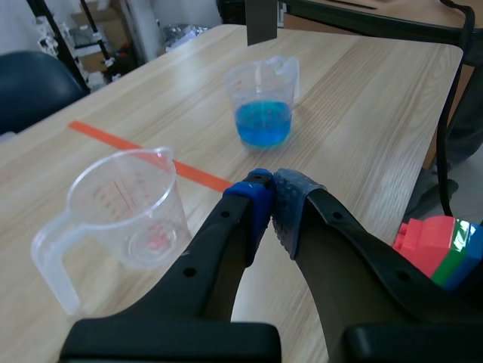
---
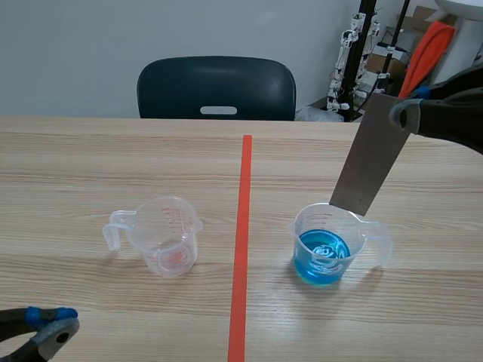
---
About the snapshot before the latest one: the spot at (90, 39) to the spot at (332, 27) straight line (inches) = 75
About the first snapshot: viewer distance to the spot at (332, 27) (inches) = 34
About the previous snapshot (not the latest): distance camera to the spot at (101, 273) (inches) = 11
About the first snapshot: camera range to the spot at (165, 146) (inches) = 17
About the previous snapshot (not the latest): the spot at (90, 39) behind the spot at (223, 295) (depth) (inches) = 79
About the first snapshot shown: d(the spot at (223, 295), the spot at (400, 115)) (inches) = 18
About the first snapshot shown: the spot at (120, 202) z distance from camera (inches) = 12
